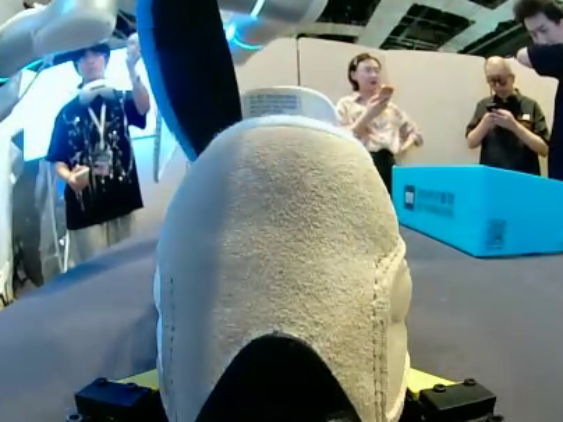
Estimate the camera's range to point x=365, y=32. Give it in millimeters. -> It's roughly 4138 mm from the lens.
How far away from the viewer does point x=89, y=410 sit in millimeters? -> I'd say 54 mm.
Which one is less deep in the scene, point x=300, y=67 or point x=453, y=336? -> Should be point x=453, y=336.
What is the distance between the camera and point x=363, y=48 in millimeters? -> Looks like 1813 mm.
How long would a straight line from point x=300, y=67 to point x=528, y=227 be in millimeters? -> Around 1826 mm.
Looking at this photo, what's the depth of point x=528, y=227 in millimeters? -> Close to 371 mm.
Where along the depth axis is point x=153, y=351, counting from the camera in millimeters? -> It's 173 mm away.
